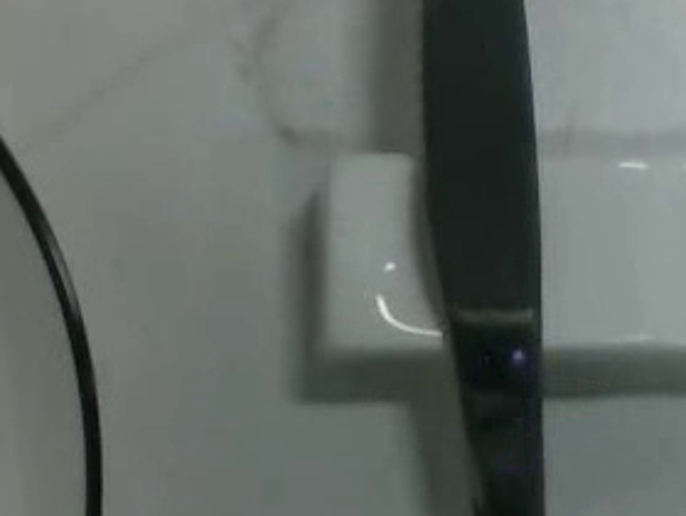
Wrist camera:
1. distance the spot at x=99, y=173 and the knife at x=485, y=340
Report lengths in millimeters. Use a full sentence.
The spot at x=99, y=173 and the knife at x=485, y=340 sit about 68 millimeters from each other.
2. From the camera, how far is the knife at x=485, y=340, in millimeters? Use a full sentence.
Relative to the camera, the knife at x=485, y=340 sits at a depth of 217 millimeters.
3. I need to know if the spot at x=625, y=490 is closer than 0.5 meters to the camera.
yes
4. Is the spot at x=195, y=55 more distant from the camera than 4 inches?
yes
